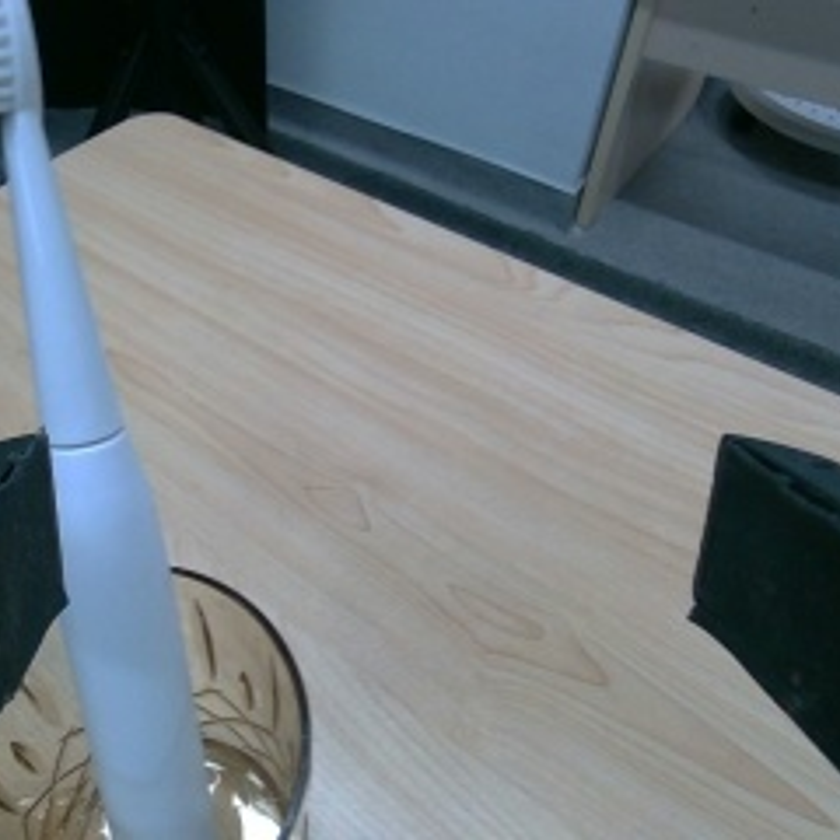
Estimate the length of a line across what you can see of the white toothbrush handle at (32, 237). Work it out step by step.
Actual size ≈ 5.7 cm
Opposite edges: (1, 119), (88, 443)
Size in pixels = √((88 - 1)² + (443 - 119)²) = 335 px
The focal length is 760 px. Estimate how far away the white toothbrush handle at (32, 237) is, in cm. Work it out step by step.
Distance from the camera = focal length · actual size / size in pixels = 760 · 5.7 / 335 = 12.9 cm
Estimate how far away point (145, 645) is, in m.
0.153
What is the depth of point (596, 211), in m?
1.409
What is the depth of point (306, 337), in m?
0.366
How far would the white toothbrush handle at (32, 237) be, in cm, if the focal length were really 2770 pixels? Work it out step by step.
Distance from the camera = focal length · actual size / size in pixels = 2770 · 5.7 / 335 = 47.1 cm
